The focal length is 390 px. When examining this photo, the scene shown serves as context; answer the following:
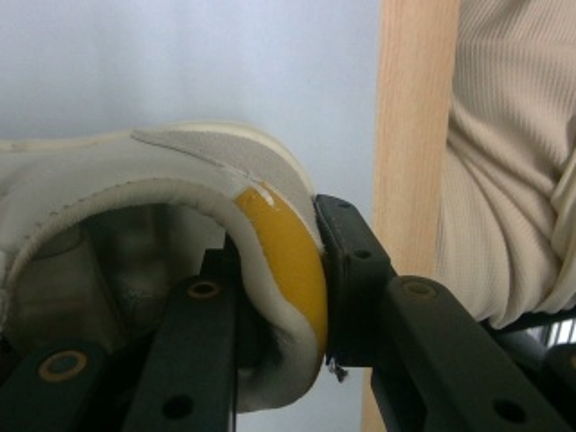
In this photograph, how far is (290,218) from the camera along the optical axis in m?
0.079

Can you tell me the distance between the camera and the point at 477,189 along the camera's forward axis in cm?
24.9

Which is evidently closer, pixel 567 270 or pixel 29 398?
pixel 29 398

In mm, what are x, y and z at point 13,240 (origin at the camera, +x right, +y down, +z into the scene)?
(-53, 5, 70)

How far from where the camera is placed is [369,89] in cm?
13.8

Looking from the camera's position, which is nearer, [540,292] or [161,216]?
[161,216]

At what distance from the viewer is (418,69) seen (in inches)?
6.36

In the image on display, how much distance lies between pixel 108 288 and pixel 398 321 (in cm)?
8.1

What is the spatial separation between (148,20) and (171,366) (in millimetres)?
104

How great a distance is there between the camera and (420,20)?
15.6 centimetres

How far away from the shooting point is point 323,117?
13.7cm

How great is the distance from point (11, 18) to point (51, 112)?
2.8 centimetres

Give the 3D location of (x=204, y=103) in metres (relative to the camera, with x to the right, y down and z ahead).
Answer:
(-0.028, -0.037, 0.126)

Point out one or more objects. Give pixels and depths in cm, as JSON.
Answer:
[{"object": "beige sleeve", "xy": [528, 152], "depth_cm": 23.5}, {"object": "shoe", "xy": [53, 206], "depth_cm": 7.1}]

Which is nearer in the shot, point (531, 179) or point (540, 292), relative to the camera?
point (531, 179)

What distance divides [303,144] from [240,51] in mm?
37

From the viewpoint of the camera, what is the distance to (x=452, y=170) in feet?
0.812

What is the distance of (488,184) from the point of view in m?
0.246
